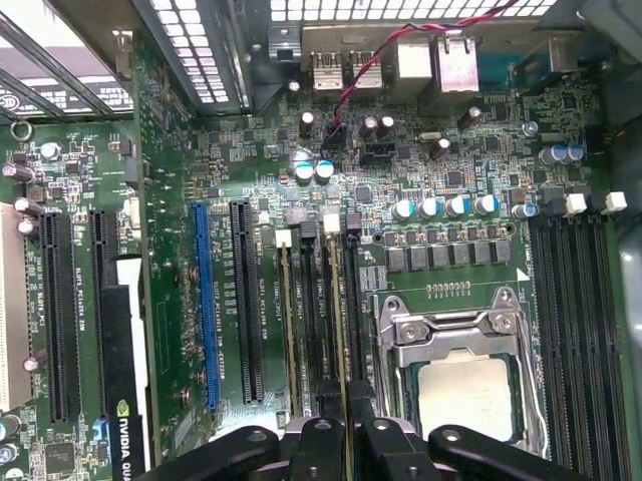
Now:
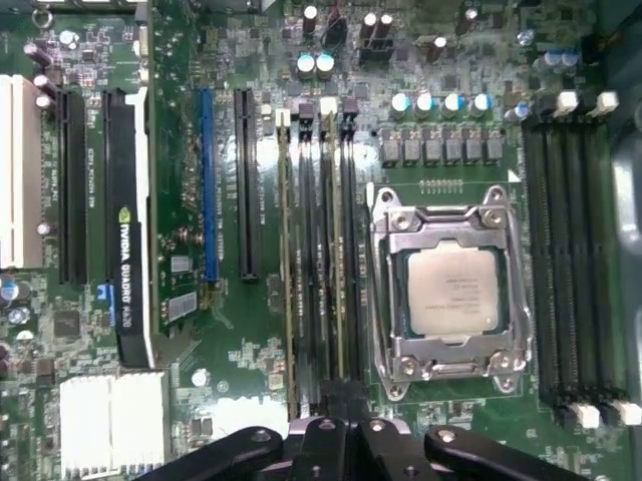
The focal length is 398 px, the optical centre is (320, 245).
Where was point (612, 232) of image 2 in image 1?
[624, 329]
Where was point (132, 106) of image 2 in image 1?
[126, 287]
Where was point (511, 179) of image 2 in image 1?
[519, 278]
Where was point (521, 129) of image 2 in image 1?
[528, 226]
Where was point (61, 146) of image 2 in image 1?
[47, 273]
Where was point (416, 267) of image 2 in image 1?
[426, 379]
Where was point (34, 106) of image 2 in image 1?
[16, 230]
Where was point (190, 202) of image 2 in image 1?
[189, 348]
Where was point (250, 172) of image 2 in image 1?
[250, 288]
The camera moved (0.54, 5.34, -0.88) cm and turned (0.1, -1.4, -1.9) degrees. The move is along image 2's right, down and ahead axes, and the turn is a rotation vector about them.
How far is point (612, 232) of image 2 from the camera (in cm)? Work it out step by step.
In image 1: (624, 329)
Lens distortion: small
With the camera's turn undone = (624, 329) rotated by (-0.1, 1.4, 1.9) degrees = (637, 342)
Disparity in y = 342 - 232 = 110 px
Pixels from centre = 342 - 245 = 97 px
Depth = (focal length * move down - pixels from centre * move ahead) / disparity = (398 * 5.34 - 97 * (-0.88)) / 110 = (2125.32 - (-85.36)) / 110 = 2210.68 / 110 = 20.1 cm
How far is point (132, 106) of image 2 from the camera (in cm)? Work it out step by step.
In image 1: (126, 287)
Lens distortion: small
With the camera's turn undone = (126, 287) rotated by (-0.1, 1.4, 1.9) degrees = (137, 281)
Disparity in y = 281 - 106 = 175 px
Pixels from centre = 281 - 245 = 36 px
Depth = (focal length * move down - pixels from centre * move ahead) / disparity = (398 * 5.34 - 36 * (-0.88)) / 175 = (2125.32 - (-31.68)) / 175 = 2157 / 175 = 12.3 cm
